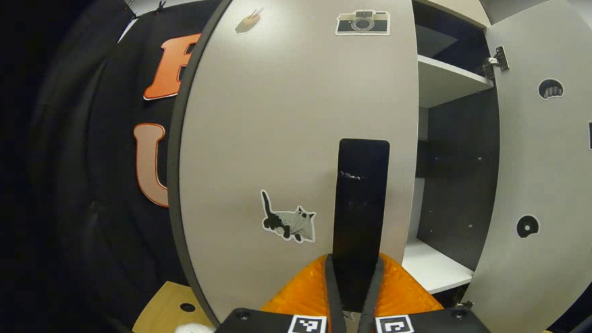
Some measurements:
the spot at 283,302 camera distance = 0.086 m
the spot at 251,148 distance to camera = 0.178 m
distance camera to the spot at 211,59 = 0.181 m
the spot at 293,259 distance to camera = 0.173 m
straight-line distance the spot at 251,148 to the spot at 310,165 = 0.052 m
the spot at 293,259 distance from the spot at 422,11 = 0.289 m
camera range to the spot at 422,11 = 0.127 m
